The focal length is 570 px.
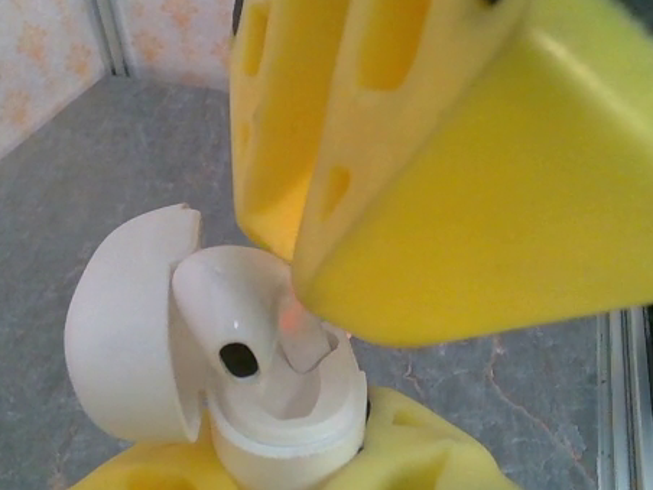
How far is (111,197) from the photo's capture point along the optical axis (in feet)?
2.093

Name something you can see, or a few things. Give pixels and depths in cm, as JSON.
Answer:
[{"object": "white case", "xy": [280, 434], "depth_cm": 6.7}]

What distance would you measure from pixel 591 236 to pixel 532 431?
1.434 feet

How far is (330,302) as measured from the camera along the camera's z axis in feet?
0.185

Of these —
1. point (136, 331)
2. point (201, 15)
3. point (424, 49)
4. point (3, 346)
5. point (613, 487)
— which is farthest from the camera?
point (201, 15)

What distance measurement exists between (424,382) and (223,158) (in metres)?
0.372

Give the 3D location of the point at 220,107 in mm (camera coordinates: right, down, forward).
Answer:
(-148, -192, 778)

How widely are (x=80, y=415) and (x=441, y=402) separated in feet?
0.936

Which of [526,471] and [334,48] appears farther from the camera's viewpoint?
[526,471]

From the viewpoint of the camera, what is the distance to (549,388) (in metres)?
0.464

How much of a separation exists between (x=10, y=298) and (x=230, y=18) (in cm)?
48.8

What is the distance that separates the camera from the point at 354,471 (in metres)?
0.068

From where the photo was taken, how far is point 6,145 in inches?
28.13

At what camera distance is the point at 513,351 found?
48.7 cm

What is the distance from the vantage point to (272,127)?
0.236 feet

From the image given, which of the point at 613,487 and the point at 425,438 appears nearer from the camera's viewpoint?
the point at 425,438

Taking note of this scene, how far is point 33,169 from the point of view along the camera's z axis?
0.678 metres

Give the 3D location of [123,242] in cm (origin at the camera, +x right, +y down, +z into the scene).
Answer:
(-2.7, 0.0, 7.5)
